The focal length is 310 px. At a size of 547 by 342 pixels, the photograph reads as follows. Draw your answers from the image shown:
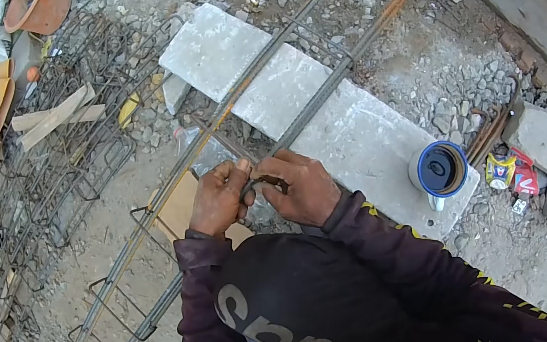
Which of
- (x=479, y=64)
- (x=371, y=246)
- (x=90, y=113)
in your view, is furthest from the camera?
(x=90, y=113)

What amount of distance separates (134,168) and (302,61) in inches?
20.61

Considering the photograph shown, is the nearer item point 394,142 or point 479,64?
point 394,142

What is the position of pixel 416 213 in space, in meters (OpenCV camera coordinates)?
(0.223, 0.070, 0.444)

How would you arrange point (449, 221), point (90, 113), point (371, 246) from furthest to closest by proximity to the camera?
point (90, 113)
point (449, 221)
point (371, 246)

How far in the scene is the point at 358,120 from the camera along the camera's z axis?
460 mm

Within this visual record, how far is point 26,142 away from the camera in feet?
2.242

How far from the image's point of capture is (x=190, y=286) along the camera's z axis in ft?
1.151

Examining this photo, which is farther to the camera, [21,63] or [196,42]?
[21,63]

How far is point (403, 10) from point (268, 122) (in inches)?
17.68

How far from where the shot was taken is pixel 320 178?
0.369 meters

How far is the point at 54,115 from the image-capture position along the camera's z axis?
69.3 cm

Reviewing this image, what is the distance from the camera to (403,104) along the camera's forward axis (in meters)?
0.632

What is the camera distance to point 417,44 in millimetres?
613

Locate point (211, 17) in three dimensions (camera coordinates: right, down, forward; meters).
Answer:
(-0.117, -0.279, 0.506)

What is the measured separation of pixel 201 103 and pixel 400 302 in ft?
2.019

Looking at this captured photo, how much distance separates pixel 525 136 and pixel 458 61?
24.1cm

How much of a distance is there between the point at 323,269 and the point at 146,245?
590mm

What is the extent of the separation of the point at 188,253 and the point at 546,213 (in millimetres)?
847

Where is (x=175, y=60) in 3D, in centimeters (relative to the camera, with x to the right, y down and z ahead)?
(-18.3, -20.0, 51.6)

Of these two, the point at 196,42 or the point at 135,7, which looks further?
the point at 135,7

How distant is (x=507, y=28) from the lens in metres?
0.529

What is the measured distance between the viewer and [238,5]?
0.707 metres
